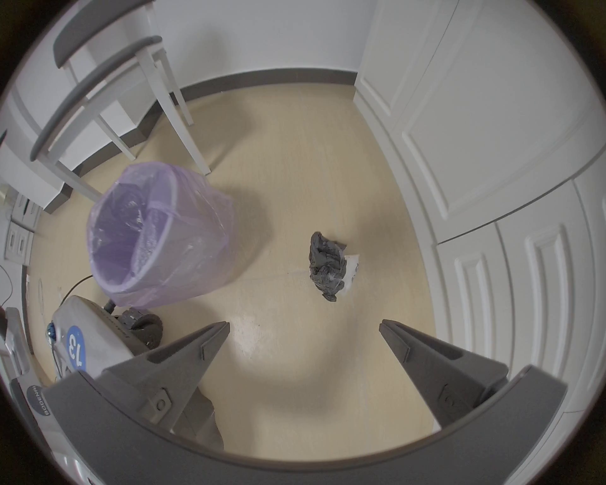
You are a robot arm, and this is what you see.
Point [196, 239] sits 8in from the camera.
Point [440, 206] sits 13in from the camera.
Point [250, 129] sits 22in from the camera.
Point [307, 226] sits 18in from the camera.
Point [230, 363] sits 13in from the camera.
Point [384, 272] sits 17in from the camera.
